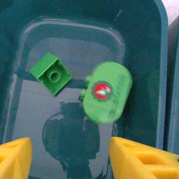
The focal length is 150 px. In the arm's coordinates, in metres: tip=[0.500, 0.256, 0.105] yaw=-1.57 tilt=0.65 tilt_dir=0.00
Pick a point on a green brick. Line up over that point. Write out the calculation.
Green brick: at (50, 73)
Going straight down, the gripper lands at: (70, 132)
Error right in the picture ≈ -0.020 m
Error up in the picture ≈ 0.064 m
Picture right, in the arm's axes = (cos(yaw), sin(yaw)) = (cos(-1.57), sin(-1.57)) = (0.001, -1.000)
Picture up, in the arm's axes = (-sin(yaw), cos(yaw)) = (1.000, 0.001)
Move = error right × picture right + error up × picture up = -0.020 × (0.001, -1.000) + 0.064 × (1.000, 0.001) = (0.064, 0.020) m
Goal = tip + move = (0.500, 0.256) + (0.064, 0.020) = (0.564, 0.276) m
Distance to move = √(0.064² + 0.020²) = 0.067 m
Lined up to begin with (within 0.02 m)? 0.067 ≥ 0.02, so no
